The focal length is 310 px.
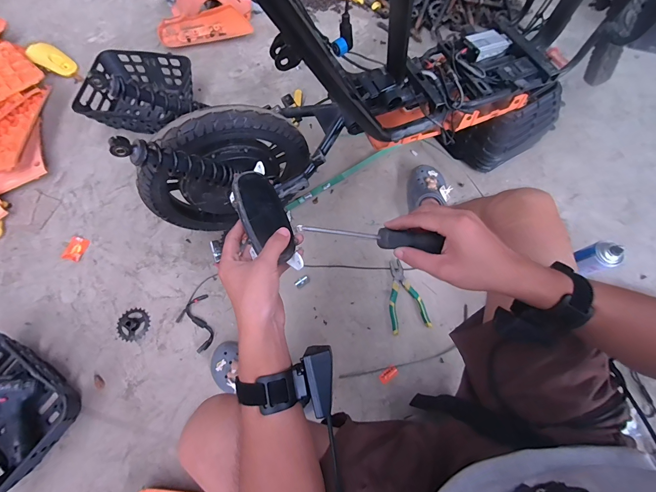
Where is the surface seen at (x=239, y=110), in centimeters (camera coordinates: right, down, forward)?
(-17.1, -26.4, 61.1)

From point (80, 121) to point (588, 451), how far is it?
1581 millimetres

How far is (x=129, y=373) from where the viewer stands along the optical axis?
2.710 ft

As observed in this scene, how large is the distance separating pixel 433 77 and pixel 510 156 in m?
0.396

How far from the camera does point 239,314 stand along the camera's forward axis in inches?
12.91

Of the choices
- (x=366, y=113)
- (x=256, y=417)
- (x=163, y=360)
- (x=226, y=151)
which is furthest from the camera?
(x=163, y=360)

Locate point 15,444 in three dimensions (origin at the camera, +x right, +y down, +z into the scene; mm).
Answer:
(-702, 448, 716)

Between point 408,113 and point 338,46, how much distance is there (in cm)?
25.3

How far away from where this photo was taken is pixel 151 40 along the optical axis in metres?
1.260

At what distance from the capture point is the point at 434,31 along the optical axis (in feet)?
4.031

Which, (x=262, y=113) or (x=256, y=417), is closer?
(x=256, y=417)

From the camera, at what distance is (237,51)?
4.098 ft

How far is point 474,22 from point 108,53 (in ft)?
4.532

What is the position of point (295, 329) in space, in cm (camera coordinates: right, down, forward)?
(-8.5, 22.2, 83.9)

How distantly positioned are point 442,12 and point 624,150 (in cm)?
85.2

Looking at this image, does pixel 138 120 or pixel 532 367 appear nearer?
pixel 532 367

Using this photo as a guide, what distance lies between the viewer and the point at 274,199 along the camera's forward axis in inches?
16.07

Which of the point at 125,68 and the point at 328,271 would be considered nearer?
the point at 328,271

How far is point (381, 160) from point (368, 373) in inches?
25.93

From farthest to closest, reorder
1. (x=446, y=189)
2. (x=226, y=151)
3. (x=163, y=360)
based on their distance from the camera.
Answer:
(x=446, y=189) > (x=163, y=360) > (x=226, y=151)

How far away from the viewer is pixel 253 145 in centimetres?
69.4

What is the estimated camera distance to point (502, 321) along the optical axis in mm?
354

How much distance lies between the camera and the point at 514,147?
926mm
